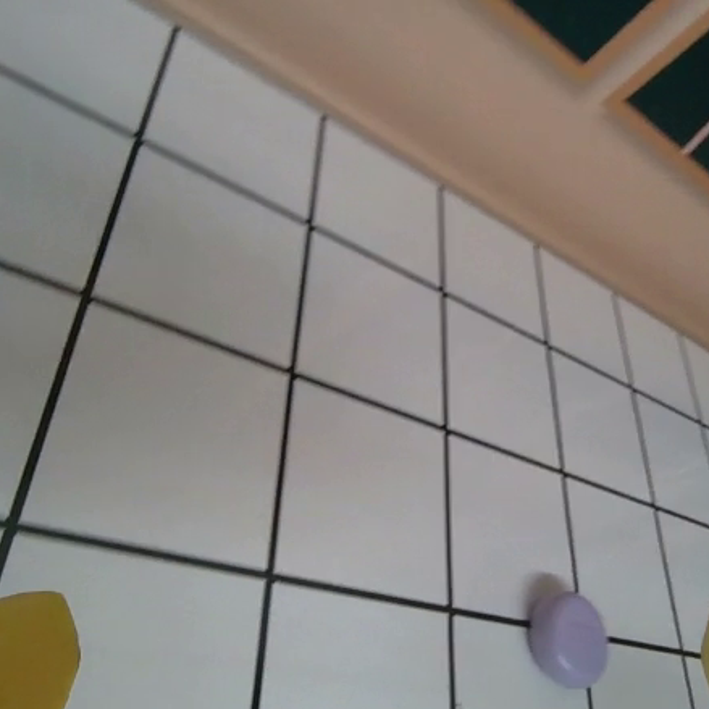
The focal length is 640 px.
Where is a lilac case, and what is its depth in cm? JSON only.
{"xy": [566, 638], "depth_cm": 33.0}
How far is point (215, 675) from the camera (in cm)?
23.9
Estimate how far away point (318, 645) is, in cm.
26.8
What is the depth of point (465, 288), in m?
0.434
